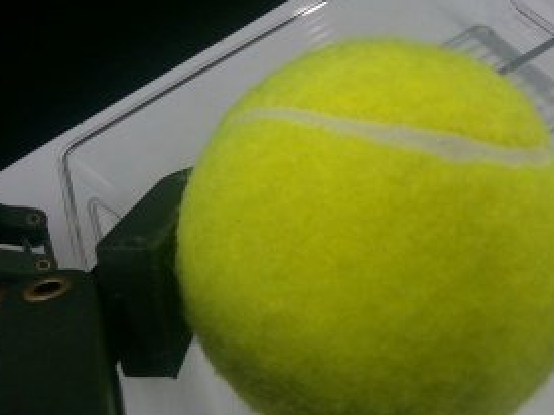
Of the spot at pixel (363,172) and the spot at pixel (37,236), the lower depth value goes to the spot at pixel (363,172).
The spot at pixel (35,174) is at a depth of 354 mm.
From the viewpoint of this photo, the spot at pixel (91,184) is 238 mm away.
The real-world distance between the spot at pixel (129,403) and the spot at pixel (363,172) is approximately 226 mm.
